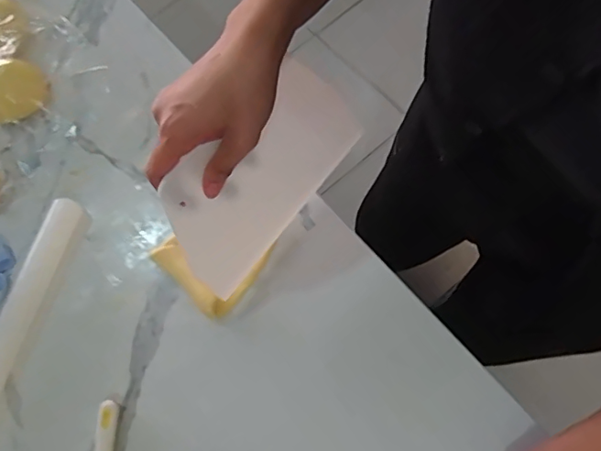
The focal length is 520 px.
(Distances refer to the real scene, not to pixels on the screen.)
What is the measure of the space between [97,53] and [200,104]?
0.300 metres

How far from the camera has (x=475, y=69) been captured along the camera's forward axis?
27.6 cm

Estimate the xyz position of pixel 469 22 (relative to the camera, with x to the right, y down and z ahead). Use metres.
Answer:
(0.086, -0.103, 0.262)

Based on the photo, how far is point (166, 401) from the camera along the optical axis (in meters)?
0.434

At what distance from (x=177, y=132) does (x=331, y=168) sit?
0.172m

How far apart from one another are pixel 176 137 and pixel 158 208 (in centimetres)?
19.6

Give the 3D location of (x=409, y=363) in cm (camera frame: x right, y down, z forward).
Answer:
(9.8, 12.3, 46.4)

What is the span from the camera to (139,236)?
1.624 feet

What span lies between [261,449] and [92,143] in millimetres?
332

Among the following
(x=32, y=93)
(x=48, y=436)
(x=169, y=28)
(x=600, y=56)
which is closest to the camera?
(x=600, y=56)

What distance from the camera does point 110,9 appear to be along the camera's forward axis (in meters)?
0.575

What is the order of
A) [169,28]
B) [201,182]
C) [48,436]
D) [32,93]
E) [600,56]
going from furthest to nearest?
[169,28] → [32,93] → [48,436] → [201,182] → [600,56]

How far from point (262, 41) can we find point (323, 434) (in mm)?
321

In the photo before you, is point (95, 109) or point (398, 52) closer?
point (95, 109)

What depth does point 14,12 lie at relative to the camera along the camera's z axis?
0.543 meters

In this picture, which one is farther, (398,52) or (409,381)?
(398,52)

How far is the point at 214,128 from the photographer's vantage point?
33.0cm

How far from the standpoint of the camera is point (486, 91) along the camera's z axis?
27.9 cm

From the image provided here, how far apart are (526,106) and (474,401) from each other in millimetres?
274

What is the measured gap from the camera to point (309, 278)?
45.7 centimetres

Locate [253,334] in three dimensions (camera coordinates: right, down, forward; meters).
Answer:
(-0.042, 0.097, 0.464)

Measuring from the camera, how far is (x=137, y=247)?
49.3 cm

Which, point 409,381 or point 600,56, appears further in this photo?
point 409,381
